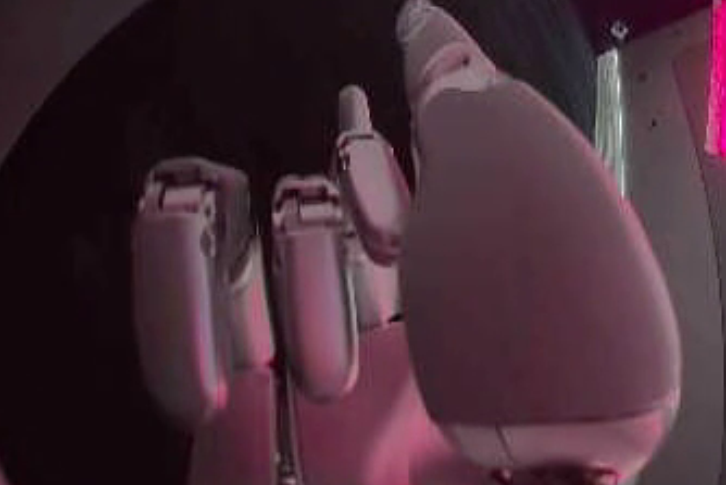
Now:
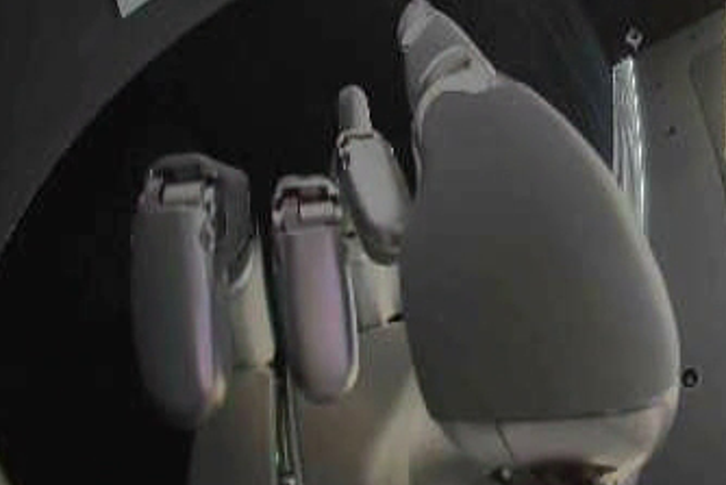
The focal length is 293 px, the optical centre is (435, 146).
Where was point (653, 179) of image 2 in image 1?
[633, 169]
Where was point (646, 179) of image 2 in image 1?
[627, 168]
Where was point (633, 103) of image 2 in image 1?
[616, 92]
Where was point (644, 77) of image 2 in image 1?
[627, 68]
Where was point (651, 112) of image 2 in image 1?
[633, 102]
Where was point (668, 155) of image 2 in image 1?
[648, 146]
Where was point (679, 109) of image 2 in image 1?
[661, 102]
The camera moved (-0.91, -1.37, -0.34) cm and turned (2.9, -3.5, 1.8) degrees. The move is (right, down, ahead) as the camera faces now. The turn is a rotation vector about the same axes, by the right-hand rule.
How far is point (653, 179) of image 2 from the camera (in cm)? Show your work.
Match in image 1: (633, 169)
Lens distortion: too large to triangulate
Estimated depth ≈ 191.5 cm
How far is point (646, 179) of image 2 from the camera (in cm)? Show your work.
Match in image 1: (627, 168)
Lens distortion: too large to triangulate
Estimated depth ≈ 196.5 cm
